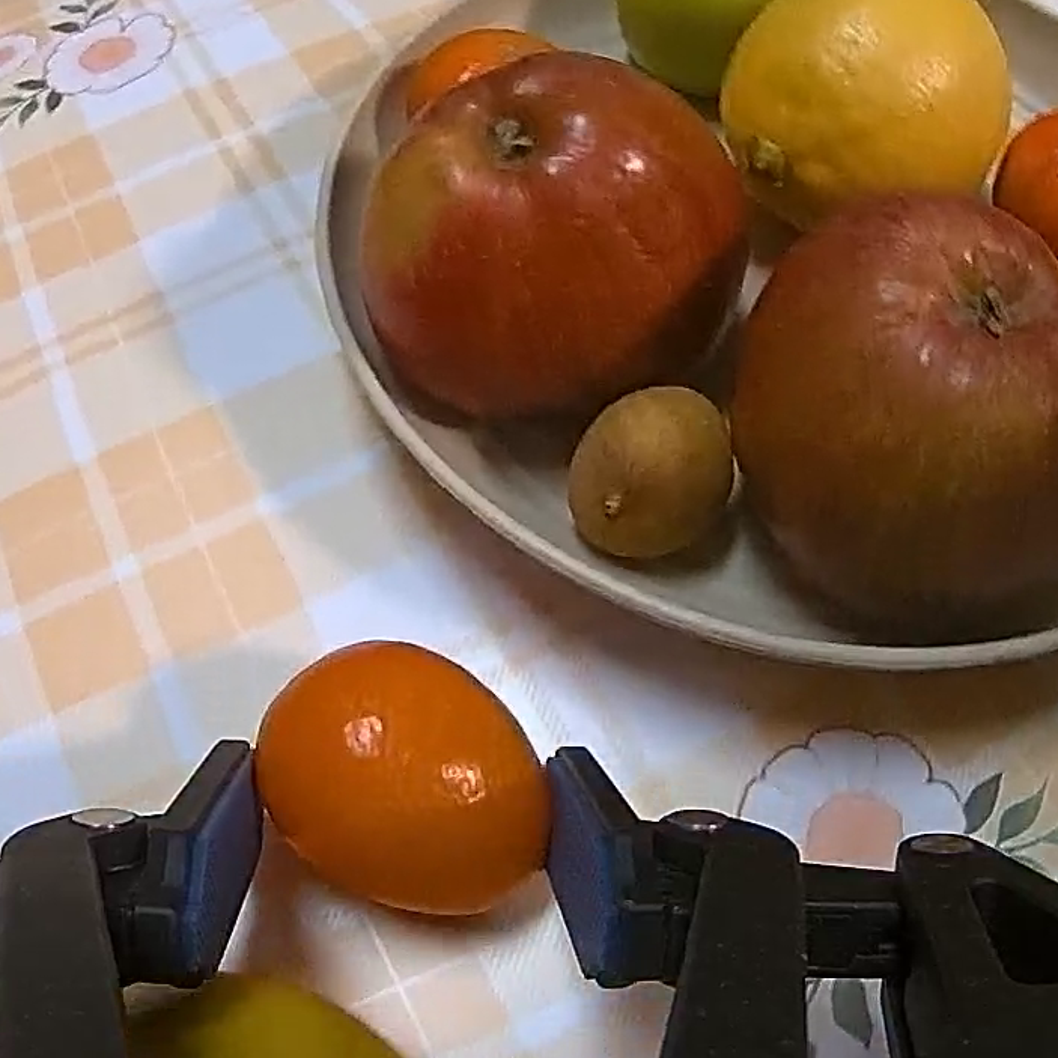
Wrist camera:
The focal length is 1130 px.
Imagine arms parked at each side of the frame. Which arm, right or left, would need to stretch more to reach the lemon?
Left

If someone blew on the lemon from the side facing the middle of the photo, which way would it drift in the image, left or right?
Right

